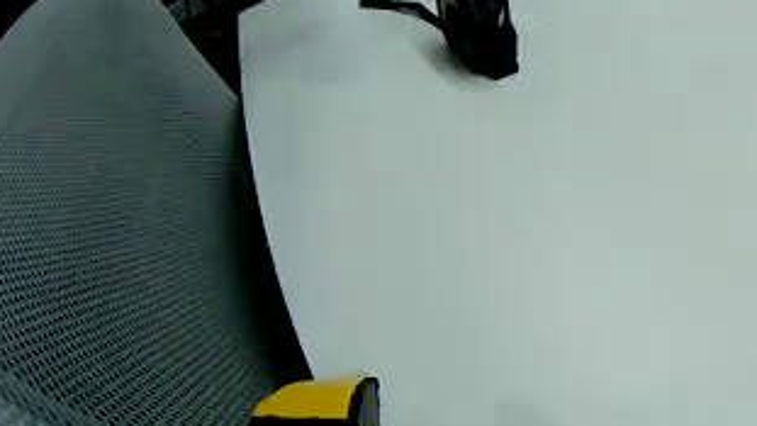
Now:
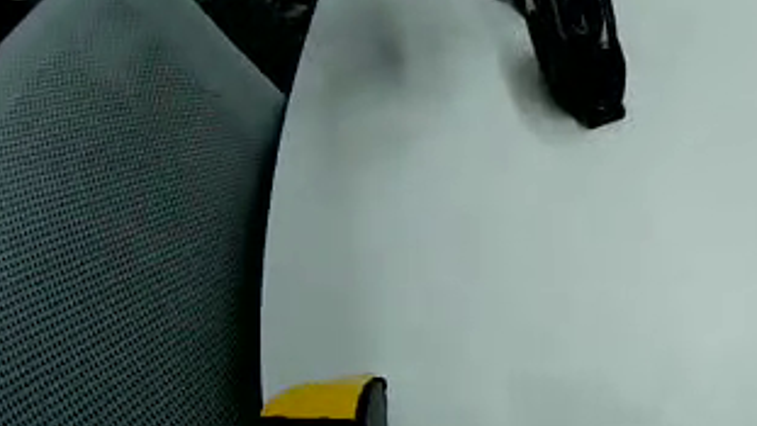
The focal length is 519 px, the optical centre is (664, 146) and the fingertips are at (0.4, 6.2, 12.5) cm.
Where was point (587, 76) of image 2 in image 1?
[493, 43]
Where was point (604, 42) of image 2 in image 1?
[502, 21]
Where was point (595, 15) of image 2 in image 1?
[497, 0]
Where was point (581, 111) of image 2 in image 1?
[489, 69]
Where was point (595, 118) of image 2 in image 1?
[500, 71]
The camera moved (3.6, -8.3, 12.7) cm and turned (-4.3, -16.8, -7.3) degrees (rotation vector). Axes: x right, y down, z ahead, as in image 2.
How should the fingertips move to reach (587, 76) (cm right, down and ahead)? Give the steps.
In image 1: (493, 43)
Lens distortion: too large to triangulate
Depth ~ 29.1 cm
Right of the camera = (x - centre x) * depth / focal length = (587 - 664) * 29.1 / 519 = -4.3 cm
Down from the camera = (y - centre y) * depth / focal length = (76 - 146) * 29.1 / 519 = -3.9 cm
From the fingertips = (right, down, depth) - fingertips = (-4.3, -3.9, 29.1) - (0.4, 6.2, 12.5) = (-4.7, -10.1, 16.6) cm
If I closed now, would that point be between the fingertips? no
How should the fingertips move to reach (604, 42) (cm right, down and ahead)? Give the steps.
In image 1: (502, 21)
Lens distortion: too large to triangulate
Depth ~ 28.8 cm
Right of the camera = (x - centre x) * depth / focal length = (604 - 664) * 28.8 / 519 = -3.3 cm
Down from the camera = (y - centre y) * depth / focal length = (42 - 146) * 28.8 / 519 = -5.8 cm
From the fingertips = (right, down, depth) - fingertips = (-3.3, -5.8, 28.8) - (0.4, 6.2, 12.5) = (-3.7, -12.0, 16.3) cm
If I closed now, would that point be between the fingertips? no
